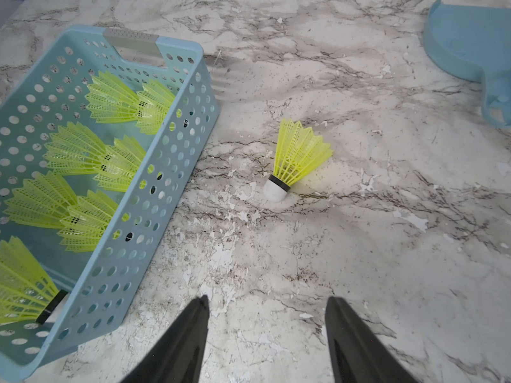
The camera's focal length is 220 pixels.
By how much, and which way, is the blue dustpan seen at (492, 45) off to the side of the gripper? Report lengths in millimetres.
=> 286 to the right
By how much, and which way, is the light blue storage box seen at (15, 138) off to the side of the gripper? Report lengths in millimetres.
=> 275 to the left
By how much, and which way, is the neon yellow shuttlecock seen at (41, 201) off to the side of the gripper? Report lengths in millimetres.
=> 237 to the left
How far does the TCP still need to travel forward to reach the level of the light blue storage box seen at (15, 138)? Report lengths in millimetres. Just the number.
=> 172
What is the remaining forward travel for the fingers to reach the neon yellow shuttlecock seen at (41, 201)? Report lengths in millimetres. Just the number.
=> 136
Measured only along the gripper's pointing direction, how far away from the fingertips is the blue dustpan seen at (492, 45)? Report lengths in millimetres. Just the number.
=> 253
